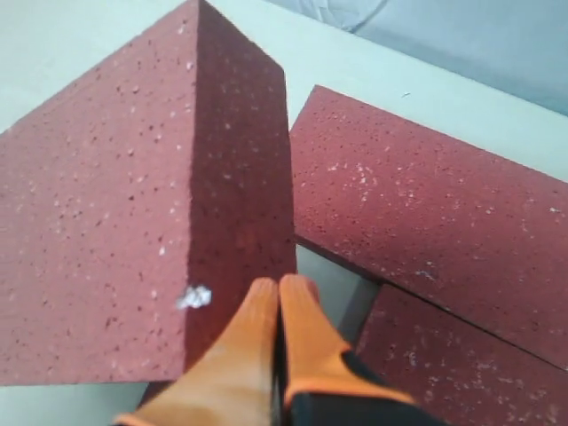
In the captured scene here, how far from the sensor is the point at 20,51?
0.44 metres

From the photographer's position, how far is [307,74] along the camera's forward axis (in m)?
0.41

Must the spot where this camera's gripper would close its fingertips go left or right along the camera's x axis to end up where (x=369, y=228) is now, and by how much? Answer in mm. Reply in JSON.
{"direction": "right", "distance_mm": 62}

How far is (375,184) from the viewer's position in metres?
0.32

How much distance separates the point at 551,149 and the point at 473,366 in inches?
7.37

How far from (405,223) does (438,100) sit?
13.2 centimetres

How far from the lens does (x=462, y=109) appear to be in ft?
1.23

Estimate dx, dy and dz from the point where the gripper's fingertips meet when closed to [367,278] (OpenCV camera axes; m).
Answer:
(0.064, 0.031, 0.207)

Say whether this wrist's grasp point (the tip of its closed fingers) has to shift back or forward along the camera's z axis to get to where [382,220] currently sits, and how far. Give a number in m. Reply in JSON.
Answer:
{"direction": "forward", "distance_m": 0.191}

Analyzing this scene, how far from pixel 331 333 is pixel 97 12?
0.46m

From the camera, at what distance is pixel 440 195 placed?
31.1 cm

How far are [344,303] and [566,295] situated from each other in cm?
14.6

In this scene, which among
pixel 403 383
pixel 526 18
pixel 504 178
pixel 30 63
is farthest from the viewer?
pixel 30 63

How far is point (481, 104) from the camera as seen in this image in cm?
37.3

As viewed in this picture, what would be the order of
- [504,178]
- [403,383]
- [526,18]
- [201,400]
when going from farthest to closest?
1. [526,18]
2. [504,178]
3. [403,383]
4. [201,400]

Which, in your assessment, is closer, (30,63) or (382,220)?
(382,220)

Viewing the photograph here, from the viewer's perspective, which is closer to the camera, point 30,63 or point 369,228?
point 369,228

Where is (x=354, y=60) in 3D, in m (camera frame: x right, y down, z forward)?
(0.066, -0.122, 0.403)

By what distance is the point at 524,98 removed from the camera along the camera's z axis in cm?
40.1

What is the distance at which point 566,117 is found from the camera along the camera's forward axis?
0.36m

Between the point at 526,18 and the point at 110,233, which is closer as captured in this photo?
the point at 110,233

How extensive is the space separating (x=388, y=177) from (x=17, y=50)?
39.0 cm

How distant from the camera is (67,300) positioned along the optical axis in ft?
0.49

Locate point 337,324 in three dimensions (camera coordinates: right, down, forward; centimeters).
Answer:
(4.2, 9.9, 33.4)

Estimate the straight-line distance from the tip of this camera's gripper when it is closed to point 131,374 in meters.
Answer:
0.04

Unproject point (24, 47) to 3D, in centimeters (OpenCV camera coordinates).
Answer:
(-26.0, -14.8, 44.5)
